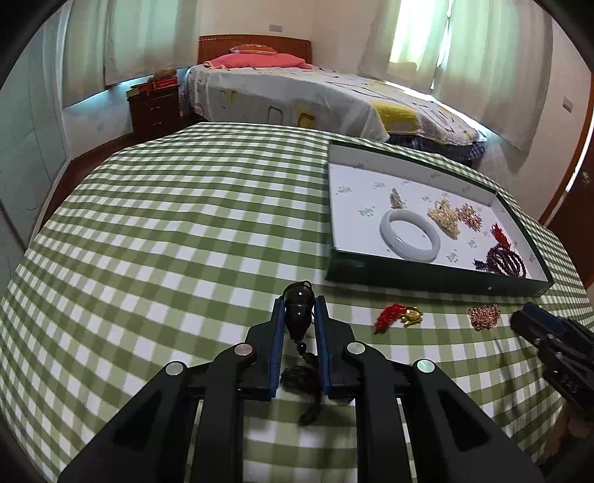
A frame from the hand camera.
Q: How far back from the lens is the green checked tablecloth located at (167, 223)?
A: about 19.5 cm
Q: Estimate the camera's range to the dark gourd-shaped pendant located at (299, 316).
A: about 11.3 cm
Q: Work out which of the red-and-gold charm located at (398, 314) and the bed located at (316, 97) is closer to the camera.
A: the red-and-gold charm
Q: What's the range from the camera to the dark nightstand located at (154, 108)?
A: about 131.3 cm
